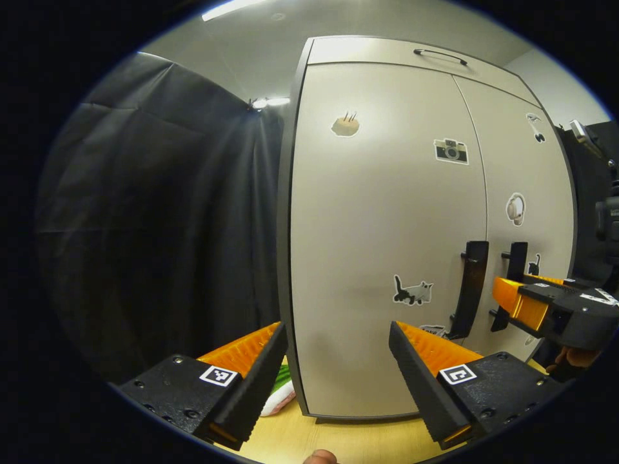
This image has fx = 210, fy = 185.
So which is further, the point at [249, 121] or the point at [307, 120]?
Probably the point at [249, 121].
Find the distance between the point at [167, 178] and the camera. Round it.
It's about 49 centimeters away.
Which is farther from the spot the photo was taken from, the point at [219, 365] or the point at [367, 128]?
The point at [367, 128], I'd say.
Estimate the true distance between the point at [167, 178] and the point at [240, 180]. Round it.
~36 centimeters
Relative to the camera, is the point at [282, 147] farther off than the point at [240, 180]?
no
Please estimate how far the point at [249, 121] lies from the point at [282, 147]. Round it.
Just about 83 centimeters.
